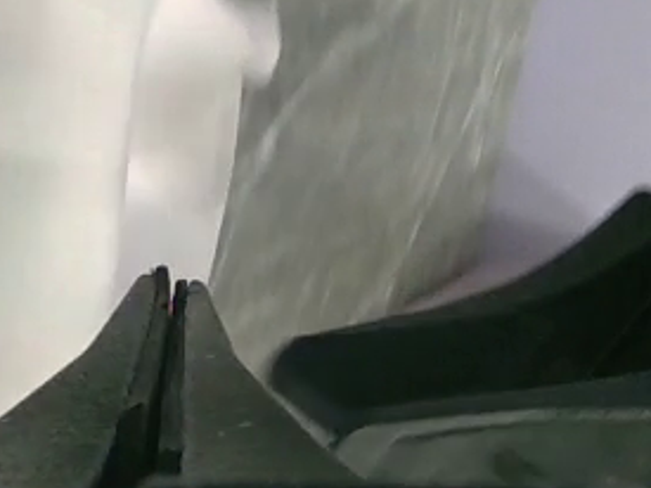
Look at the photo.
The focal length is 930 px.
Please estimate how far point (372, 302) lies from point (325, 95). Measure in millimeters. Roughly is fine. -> 175 mm
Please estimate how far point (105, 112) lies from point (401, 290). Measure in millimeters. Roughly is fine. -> 351 mm
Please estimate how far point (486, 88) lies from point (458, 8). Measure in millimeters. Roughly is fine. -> 103 mm
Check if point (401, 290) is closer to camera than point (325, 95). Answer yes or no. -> No
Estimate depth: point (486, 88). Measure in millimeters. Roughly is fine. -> 651 mm
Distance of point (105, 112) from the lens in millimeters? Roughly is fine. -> 292 mm
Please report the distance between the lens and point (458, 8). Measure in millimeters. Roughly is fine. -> 559 mm
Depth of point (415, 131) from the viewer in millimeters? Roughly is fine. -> 555 mm
